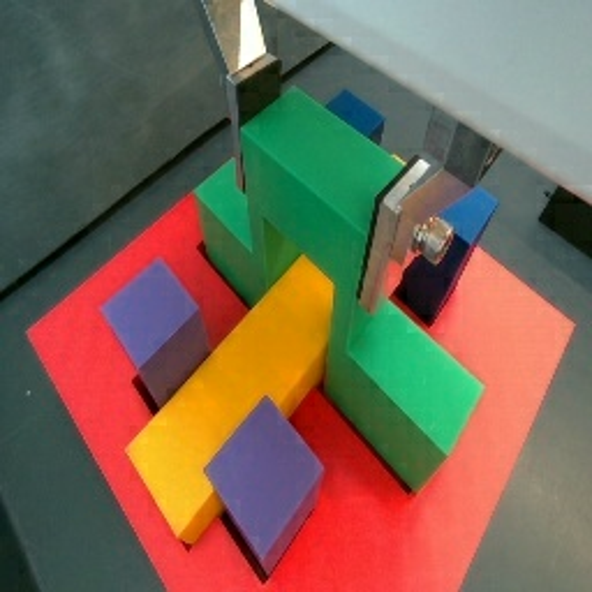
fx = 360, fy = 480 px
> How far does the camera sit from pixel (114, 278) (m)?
Approximately 0.223 m.
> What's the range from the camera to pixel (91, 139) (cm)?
Approximately 30.1 cm.
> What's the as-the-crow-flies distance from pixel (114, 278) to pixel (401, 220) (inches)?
Approximately 7.3 in.
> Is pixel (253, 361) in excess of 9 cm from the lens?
Yes.
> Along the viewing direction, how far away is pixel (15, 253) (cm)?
Approximately 27.8 cm.
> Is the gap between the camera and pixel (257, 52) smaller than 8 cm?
No.
